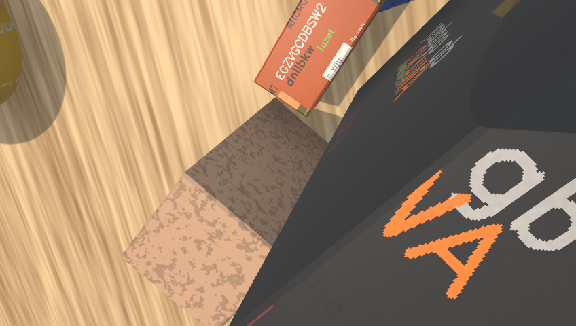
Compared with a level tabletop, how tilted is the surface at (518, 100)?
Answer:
About 45°
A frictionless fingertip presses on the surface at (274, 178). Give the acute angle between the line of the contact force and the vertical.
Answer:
About 90°
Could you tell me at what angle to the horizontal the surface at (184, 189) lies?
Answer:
About 0°
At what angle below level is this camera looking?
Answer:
About 65°
